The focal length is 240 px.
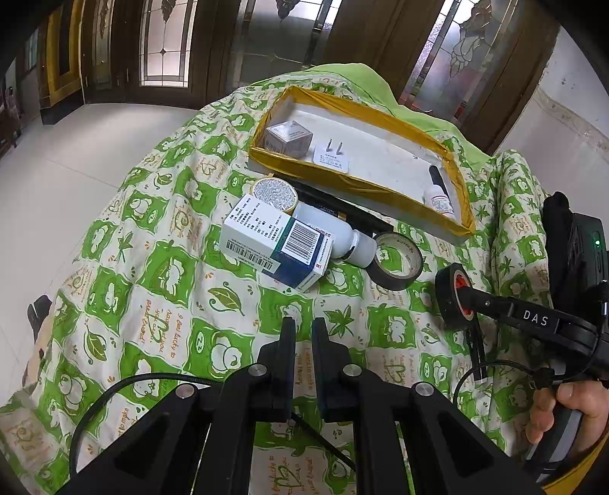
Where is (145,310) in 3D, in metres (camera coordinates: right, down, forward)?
(-0.106, 0.041, 0.126)

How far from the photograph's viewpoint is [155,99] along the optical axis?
1.178 meters

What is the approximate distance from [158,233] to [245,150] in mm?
148

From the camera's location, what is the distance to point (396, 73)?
81.6 centimetres

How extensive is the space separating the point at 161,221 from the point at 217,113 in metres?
0.212

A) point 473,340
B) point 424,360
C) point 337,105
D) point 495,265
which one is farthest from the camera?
point 337,105

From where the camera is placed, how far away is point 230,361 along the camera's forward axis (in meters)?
0.131

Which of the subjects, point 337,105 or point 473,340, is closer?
point 473,340

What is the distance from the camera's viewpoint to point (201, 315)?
0.454 feet

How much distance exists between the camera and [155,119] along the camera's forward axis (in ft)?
3.567

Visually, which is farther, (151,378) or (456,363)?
(456,363)

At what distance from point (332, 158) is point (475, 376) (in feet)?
0.941

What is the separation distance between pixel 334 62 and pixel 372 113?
869mm

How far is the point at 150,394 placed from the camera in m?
0.098

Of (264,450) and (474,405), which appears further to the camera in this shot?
(474,405)

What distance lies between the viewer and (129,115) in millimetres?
1091

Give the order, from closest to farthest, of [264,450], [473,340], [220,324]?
[264,450]
[220,324]
[473,340]

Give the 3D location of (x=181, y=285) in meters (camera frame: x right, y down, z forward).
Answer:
(-0.083, 0.024, 0.141)

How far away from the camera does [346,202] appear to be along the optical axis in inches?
10.01

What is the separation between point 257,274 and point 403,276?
12.9cm

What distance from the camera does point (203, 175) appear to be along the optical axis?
0.204 m

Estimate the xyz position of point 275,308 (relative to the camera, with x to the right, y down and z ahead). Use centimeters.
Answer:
(-2.1, 4.4, 16.4)

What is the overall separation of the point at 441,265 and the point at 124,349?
306 millimetres
